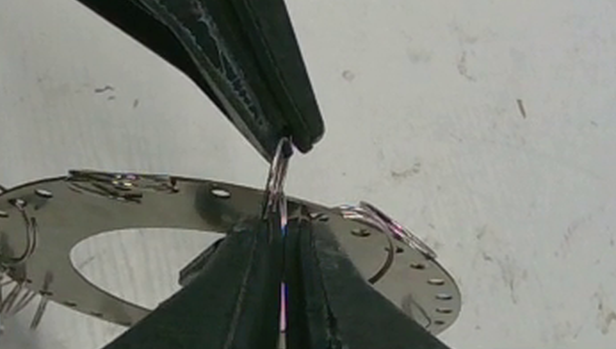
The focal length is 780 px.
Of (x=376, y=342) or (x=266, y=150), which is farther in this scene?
(x=266, y=150)

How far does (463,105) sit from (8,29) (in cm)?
24.6

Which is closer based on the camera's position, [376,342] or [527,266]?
[376,342]

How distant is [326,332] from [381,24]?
1.207 feet

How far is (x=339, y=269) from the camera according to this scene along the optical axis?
4.42 inches

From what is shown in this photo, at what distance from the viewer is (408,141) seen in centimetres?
41.7

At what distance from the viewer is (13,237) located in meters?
0.185

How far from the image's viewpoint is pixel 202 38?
14.0 centimetres

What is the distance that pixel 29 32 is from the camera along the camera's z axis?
36.3 cm

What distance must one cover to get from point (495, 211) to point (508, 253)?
0.079ft

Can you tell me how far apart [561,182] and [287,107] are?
0.325m

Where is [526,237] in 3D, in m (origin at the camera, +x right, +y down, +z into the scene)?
(0.117, 0.034, 0.420)

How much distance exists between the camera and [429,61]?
0.444 meters

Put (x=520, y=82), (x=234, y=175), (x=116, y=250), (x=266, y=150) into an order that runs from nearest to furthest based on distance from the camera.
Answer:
1. (x=266, y=150)
2. (x=116, y=250)
3. (x=234, y=175)
4. (x=520, y=82)

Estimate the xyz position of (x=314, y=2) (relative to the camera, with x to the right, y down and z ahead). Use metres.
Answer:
(0.003, -0.097, 0.431)

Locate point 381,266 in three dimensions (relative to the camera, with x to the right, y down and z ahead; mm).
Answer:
(17, 21, 181)

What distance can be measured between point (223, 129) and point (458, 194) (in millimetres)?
131

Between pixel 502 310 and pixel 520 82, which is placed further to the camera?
pixel 520 82

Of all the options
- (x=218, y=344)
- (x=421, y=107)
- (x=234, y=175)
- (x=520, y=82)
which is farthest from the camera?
(x=520, y=82)

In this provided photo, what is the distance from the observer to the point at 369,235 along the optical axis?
0.173 metres

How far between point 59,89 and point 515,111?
0.255 meters

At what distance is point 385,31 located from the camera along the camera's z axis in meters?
0.441

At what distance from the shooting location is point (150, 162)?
1.181ft
